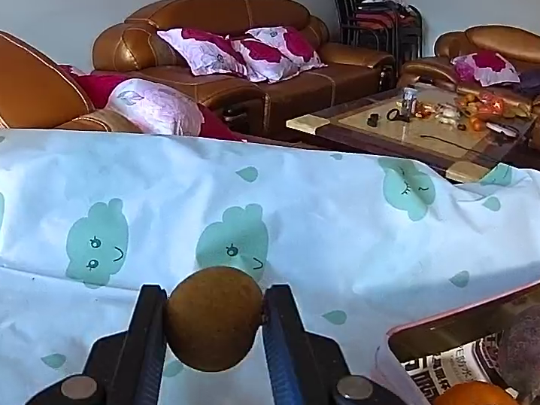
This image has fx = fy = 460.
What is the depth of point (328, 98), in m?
2.733
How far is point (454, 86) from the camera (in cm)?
297.5
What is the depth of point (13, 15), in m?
2.189
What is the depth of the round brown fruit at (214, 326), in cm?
11.7
